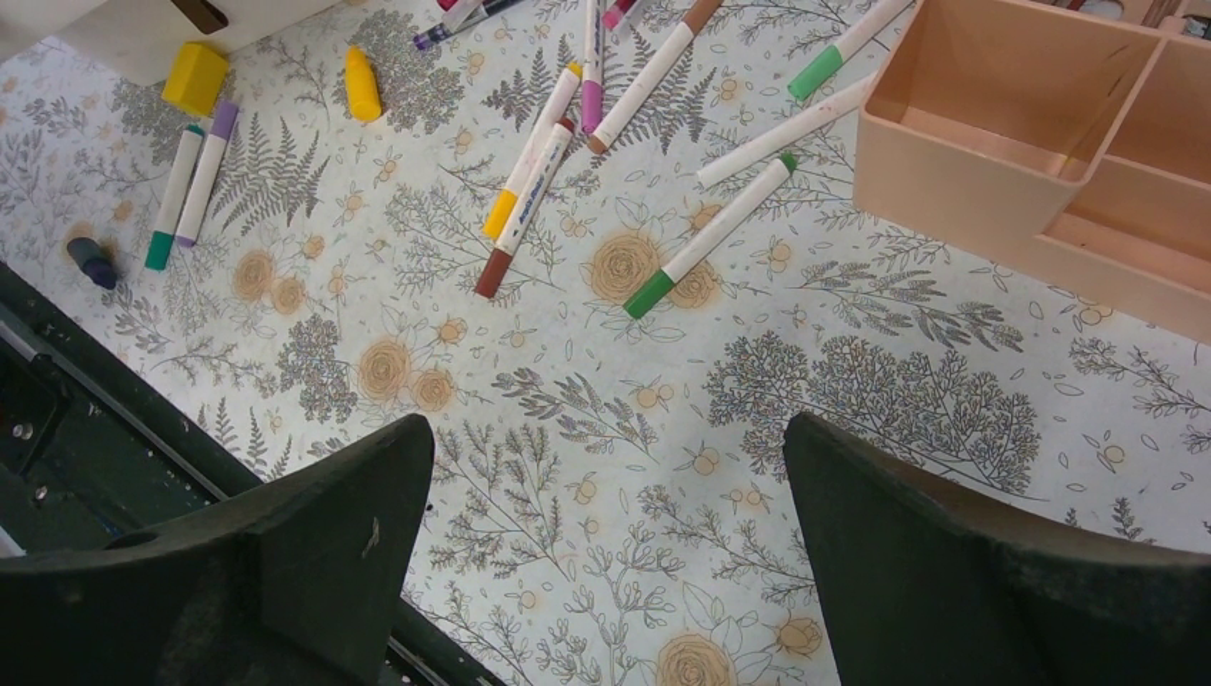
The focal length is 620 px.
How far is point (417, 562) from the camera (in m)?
0.367
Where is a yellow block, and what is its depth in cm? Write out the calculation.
Position in the image: (194, 76)
Opposite edges: (183, 111), (210, 43)
Span in pixels = √((210 - 183)² + (111 - 43)²) = 73 px
Real span ≈ 6.0 cm
Depth = focal length · real span / span in pixels = 620 · 6.0 / 73 = 51.0 cm
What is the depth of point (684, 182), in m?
0.360
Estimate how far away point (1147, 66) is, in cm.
21.2
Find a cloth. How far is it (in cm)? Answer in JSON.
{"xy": [599, 472], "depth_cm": 34.2}
